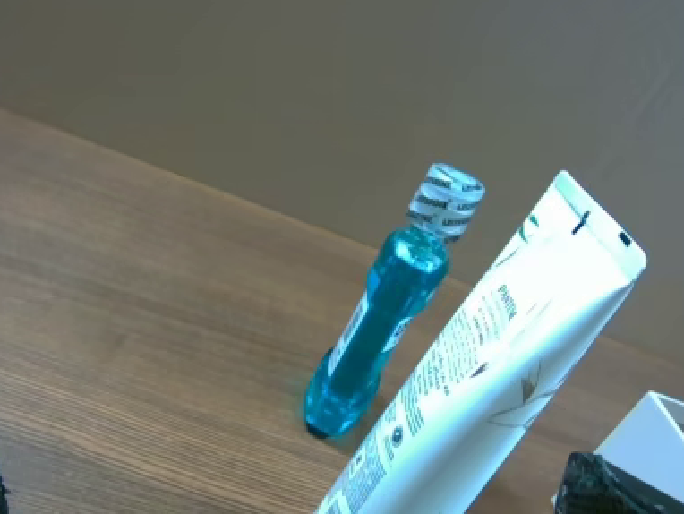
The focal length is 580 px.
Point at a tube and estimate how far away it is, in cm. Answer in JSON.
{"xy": [550, 292], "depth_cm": 17.5}
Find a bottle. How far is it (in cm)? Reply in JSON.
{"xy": [410, 265], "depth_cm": 30.3}
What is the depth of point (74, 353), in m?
0.348
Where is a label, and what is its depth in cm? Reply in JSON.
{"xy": [362, 307], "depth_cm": 33.2}
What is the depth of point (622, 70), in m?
0.527
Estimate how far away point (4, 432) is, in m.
0.286
